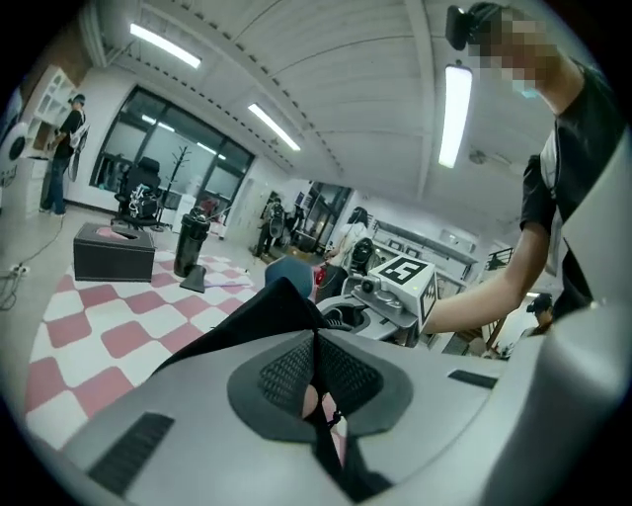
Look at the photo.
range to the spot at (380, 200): 4.42 m
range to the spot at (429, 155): 1.51 m
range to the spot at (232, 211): 3.57 m
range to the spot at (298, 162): 3.59 m
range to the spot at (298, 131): 2.40 m
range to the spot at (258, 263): 3.40 m
